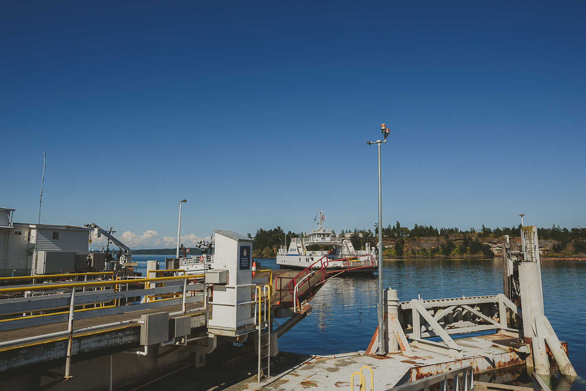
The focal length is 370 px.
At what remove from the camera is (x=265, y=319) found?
34.9 ft

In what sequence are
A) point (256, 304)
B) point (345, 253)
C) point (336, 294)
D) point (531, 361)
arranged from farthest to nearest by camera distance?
point (345, 253) → point (336, 294) → point (531, 361) → point (256, 304)

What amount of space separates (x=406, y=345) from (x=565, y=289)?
41.2 meters

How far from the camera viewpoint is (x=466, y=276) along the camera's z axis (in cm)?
6281

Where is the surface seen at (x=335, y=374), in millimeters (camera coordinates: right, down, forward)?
(1201, 5087, 10547)

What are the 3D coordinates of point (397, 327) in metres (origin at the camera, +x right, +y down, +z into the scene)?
(3.85, 4.89, 13.77)

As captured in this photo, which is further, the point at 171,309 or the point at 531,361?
the point at 531,361

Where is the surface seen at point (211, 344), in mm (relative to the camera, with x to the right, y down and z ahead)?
(-2101, 3845, 9602)

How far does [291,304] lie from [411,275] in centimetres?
5741

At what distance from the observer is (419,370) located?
11.0 meters

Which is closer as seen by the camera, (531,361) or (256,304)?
(256,304)

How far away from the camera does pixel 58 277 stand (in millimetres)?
9930

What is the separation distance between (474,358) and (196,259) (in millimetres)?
35589

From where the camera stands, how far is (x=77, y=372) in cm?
801

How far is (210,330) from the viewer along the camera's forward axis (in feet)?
31.0

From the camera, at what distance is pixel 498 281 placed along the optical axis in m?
53.6

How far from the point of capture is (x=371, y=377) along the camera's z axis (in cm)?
754

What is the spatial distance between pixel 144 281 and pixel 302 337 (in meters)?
17.1

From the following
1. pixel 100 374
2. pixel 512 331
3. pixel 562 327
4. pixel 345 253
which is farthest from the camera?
pixel 345 253

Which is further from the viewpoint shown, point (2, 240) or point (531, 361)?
point (2, 240)

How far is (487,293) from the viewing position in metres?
40.4

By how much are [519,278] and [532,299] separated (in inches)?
89.4

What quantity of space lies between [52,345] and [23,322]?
763 millimetres
